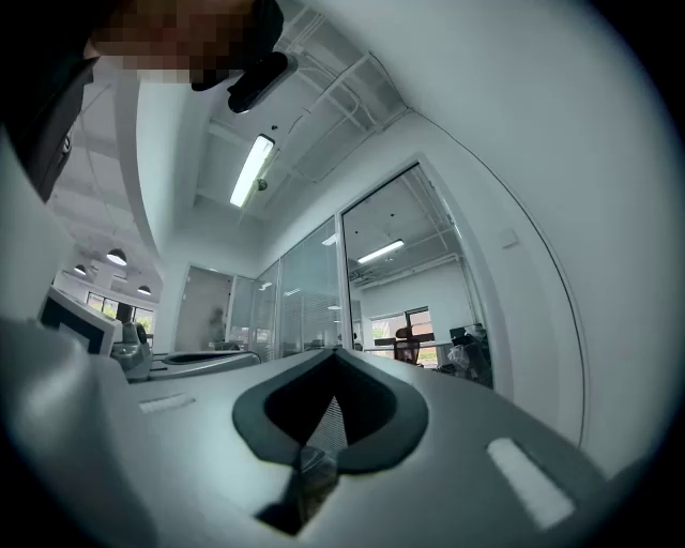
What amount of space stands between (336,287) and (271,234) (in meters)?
2.321

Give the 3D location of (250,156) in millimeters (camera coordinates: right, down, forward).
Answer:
(-1080, -1339, 1539)

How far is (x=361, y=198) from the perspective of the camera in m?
1.521

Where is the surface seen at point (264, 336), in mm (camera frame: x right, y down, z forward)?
(-1235, 1071, 2337)

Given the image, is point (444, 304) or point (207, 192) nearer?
point (207, 192)

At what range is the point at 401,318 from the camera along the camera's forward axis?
487.5cm

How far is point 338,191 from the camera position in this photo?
5.964ft

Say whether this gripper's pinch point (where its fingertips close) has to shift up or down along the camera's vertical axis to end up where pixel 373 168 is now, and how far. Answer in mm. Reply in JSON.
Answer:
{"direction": "up", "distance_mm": 1088}

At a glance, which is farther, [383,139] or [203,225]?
[203,225]

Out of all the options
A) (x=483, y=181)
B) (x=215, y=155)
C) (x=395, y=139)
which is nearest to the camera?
(x=483, y=181)

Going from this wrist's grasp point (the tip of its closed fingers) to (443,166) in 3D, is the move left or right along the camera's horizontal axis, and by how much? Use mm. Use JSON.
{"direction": "right", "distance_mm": 736}

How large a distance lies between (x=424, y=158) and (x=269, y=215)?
330.4cm

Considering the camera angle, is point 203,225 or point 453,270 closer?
point 203,225

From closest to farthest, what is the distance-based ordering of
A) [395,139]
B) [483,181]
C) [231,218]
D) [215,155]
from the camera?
[483,181]
[395,139]
[215,155]
[231,218]

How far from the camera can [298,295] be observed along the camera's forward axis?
1.932 metres

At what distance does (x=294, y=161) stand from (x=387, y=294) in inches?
183.63

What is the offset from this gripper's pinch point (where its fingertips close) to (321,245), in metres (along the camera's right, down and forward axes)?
(-0.231, -0.332, 1.742)

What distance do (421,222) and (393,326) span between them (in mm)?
3323

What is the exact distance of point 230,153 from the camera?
6.424 ft

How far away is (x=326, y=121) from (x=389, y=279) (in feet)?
15.169

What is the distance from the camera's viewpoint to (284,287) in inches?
88.34

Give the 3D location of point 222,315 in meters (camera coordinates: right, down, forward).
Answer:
(-2.248, 0.853, 2.567)

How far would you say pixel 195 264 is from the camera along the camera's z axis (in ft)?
7.860

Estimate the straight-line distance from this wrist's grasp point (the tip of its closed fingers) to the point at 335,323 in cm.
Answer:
139.0

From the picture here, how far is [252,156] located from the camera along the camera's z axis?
153.8 centimetres

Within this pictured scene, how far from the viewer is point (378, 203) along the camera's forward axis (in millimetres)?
3376

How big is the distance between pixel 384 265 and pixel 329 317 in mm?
4284
